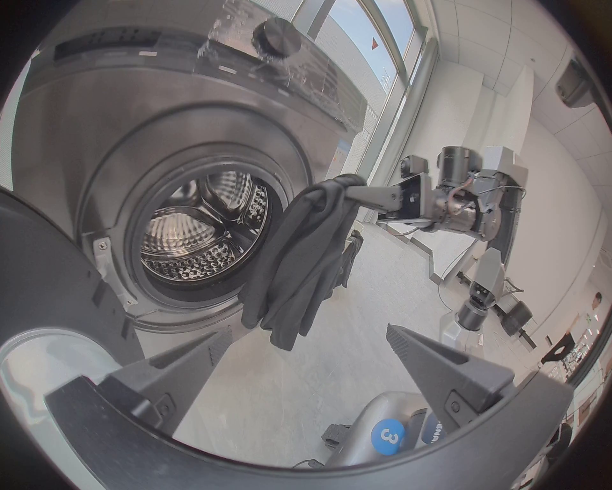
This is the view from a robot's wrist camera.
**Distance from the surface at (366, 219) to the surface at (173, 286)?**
2132 millimetres

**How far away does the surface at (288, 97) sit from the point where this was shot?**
That's 190 millimetres.

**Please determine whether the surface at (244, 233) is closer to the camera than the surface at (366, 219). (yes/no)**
yes

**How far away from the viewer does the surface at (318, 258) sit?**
Roughly 202 millimetres.

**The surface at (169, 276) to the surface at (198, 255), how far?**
Straight line: 151 millimetres.

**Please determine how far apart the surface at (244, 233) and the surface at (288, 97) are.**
They're about 472 millimetres apart.

